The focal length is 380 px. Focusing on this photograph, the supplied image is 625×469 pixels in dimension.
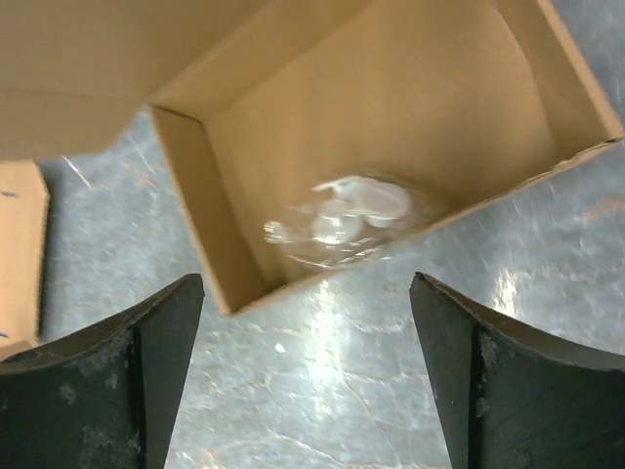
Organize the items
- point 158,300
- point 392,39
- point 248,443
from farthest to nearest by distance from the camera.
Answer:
point 248,443
point 392,39
point 158,300

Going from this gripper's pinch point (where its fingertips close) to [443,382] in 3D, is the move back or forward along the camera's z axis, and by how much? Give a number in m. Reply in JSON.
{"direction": "back", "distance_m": 0.038}

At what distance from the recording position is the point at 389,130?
0.292 meters

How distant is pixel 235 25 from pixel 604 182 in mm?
261

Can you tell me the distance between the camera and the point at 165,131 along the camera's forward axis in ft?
1.016

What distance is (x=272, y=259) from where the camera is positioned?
0.330 metres

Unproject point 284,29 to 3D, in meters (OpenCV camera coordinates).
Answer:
(-0.019, -0.152, 0.281)

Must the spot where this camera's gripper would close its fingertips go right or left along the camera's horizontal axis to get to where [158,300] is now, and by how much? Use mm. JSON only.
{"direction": "left", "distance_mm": 44}

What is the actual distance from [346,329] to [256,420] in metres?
0.121

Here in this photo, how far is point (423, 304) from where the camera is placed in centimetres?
13.1

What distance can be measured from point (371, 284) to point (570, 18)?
0.224 m

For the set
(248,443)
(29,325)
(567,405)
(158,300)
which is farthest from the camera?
(29,325)

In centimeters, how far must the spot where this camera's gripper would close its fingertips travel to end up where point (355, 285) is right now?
15.9

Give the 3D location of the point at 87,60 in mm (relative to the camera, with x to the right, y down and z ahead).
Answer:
(-130, -102, 220)

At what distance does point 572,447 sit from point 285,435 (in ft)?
0.998

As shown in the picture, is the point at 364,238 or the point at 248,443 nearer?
the point at 364,238

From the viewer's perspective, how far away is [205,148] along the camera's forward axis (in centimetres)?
34.6

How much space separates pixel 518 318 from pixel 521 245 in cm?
4.9

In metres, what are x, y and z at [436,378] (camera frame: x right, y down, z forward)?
(0.039, 0.045, 0.118)

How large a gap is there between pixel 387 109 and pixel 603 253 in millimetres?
175

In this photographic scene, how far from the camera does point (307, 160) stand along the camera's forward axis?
0.318 meters

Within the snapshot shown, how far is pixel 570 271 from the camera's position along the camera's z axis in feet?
0.811

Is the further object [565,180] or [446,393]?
[565,180]

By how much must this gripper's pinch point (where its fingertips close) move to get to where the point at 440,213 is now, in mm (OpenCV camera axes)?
(96, -34, 126)

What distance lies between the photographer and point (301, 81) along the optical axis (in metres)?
0.320

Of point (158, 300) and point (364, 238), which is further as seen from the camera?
point (364, 238)

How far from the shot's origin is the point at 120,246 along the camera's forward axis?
15.69 inches
